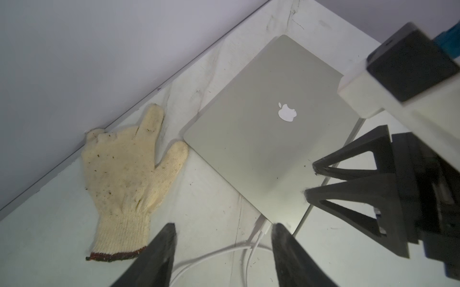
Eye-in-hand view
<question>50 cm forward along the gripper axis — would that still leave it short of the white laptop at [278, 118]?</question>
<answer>no</answer>
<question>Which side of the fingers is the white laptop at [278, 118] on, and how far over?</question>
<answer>3.7 in to the right</answer>
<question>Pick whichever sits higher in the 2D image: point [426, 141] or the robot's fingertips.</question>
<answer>point [426, 141]</answer>
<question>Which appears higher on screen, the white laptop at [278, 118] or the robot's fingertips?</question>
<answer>the white laptop at [278, 118]</answer>
